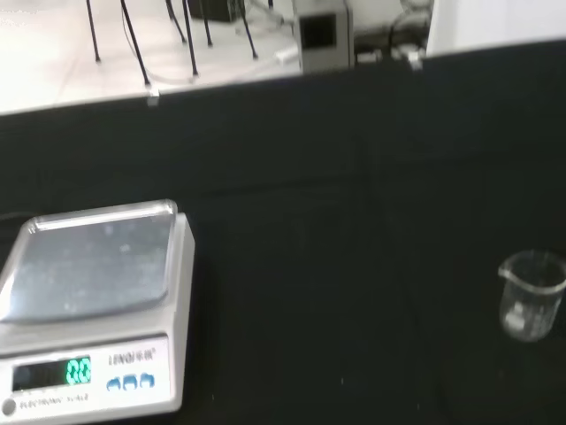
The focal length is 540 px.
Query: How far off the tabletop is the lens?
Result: 18.4 inches
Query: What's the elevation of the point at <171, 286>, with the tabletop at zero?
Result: 2.3 inches
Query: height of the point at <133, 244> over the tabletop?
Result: 2.7 inches
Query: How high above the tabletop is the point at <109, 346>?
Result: 1.7 inches
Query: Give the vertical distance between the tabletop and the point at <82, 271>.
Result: 2.6 inches
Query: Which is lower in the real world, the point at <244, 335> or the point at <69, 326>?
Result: the point at <244, 335>
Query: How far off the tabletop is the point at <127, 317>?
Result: 2.1 inches
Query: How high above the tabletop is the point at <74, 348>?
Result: 1.7 inches
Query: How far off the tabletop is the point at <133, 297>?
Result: 2.5 inches
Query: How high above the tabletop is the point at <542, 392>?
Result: 0.0 inches
